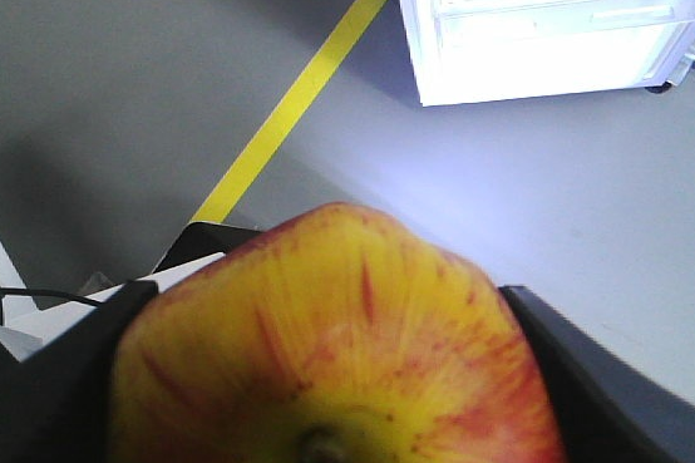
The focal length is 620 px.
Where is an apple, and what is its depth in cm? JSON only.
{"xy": [341, 356], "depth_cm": 8.6}
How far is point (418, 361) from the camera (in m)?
0.087
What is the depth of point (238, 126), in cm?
118.5
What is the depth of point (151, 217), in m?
1.157
